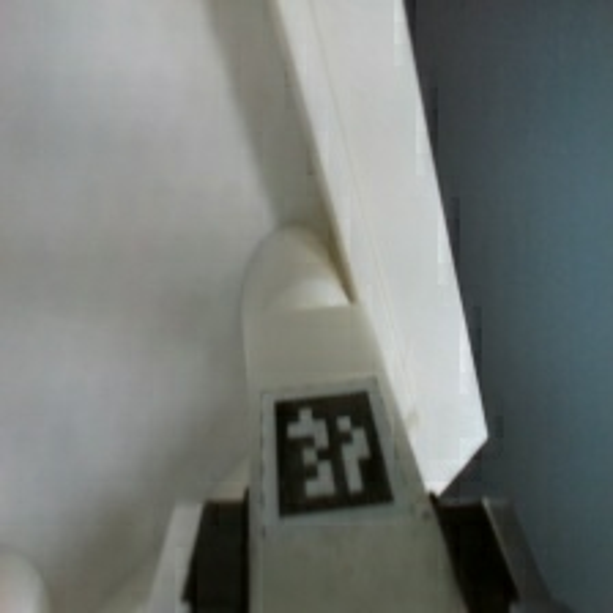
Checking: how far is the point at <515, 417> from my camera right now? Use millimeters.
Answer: 185 mm
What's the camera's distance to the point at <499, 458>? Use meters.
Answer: 0.188 m
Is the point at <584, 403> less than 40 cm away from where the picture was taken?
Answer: yep
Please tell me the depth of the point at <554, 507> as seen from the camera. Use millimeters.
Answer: 203 mm
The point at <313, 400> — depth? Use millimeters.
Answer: 83 mm
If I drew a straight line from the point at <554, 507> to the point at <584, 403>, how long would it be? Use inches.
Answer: 1.2 in
